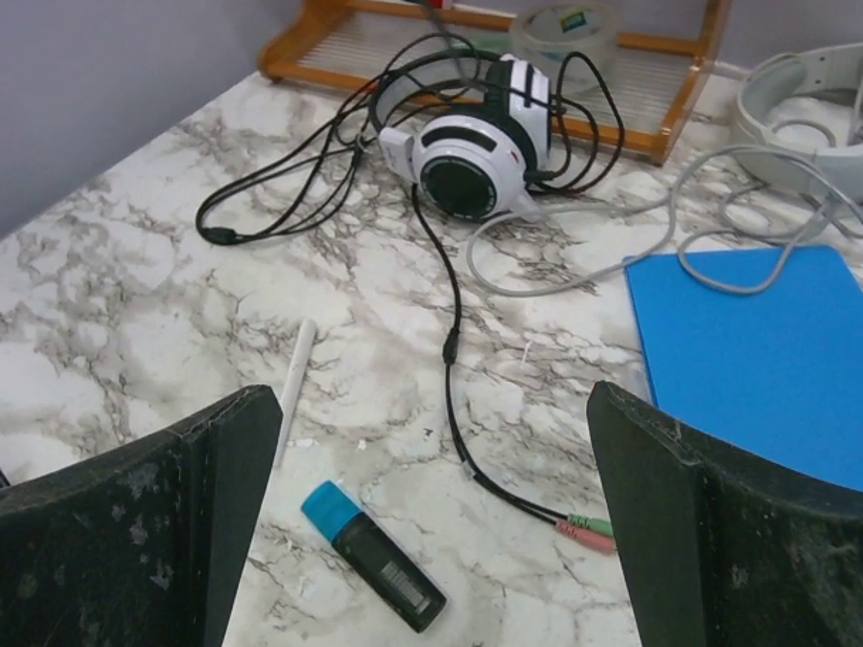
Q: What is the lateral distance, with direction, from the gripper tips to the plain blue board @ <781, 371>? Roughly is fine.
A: right: 225 mm
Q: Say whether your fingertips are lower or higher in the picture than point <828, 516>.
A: higher
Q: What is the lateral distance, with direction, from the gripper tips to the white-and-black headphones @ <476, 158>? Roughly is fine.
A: right: 29 mm
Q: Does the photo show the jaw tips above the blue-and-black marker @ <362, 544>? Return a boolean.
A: true
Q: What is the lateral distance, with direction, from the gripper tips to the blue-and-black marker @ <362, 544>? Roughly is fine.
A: left: 44 mm
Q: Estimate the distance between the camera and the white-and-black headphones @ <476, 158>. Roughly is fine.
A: 424 mm
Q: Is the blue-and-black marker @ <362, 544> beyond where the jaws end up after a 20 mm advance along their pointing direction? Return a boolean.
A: true
